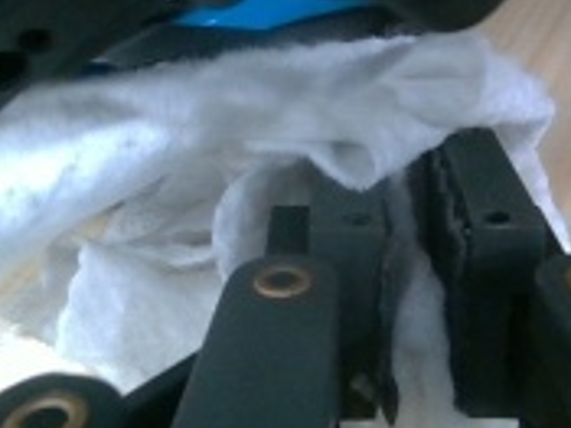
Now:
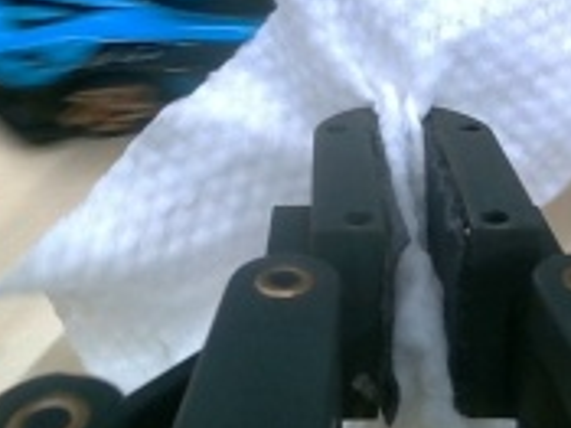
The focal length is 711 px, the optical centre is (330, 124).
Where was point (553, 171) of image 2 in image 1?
hidden
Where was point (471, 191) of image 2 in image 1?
on the gripper
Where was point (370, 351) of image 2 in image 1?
on the gripper
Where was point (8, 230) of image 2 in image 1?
out of view
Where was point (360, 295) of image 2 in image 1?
on the gripper
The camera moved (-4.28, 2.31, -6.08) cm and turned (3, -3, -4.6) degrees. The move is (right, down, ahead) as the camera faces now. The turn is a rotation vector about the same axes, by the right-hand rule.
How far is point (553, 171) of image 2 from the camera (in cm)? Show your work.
In image 1: hidden, so can't triangulate
Estimated depth ~ 11.8 cm
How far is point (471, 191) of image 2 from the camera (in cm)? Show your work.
In image 1: it moves with the camera, so can't triangulate
Estimated depth ~ 7.6 cm
